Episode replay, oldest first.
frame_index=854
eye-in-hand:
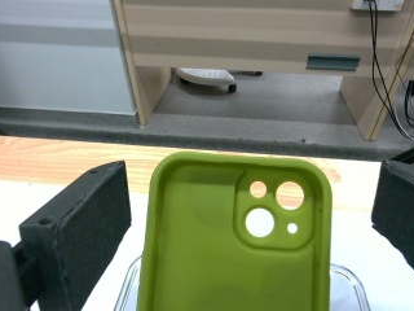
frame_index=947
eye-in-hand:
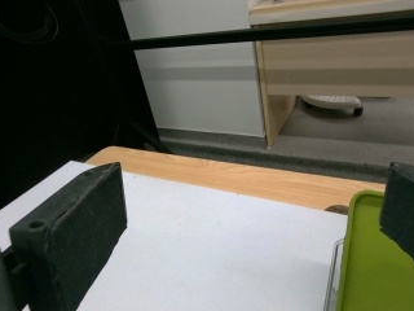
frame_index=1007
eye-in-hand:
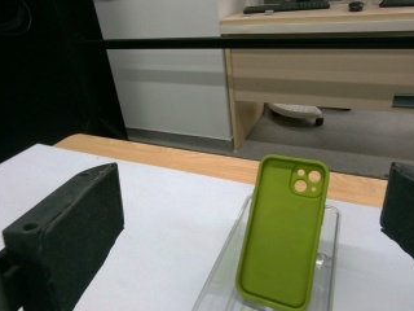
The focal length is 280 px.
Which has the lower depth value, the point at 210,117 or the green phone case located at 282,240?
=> The green phone case located at 282,240.
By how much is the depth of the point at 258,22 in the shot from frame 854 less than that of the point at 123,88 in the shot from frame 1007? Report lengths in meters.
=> 0.75 meters.
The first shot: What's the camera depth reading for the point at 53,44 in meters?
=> 1.29 meters.
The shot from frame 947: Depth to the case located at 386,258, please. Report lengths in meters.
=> 0.22 meters.
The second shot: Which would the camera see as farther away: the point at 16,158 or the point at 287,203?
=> The point at 16,158.
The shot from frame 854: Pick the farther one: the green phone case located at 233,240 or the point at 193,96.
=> The point at 193,96.
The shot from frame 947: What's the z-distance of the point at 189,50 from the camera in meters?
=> 1.51 meters.
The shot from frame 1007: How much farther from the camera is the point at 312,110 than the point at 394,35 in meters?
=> 1.03 meters.
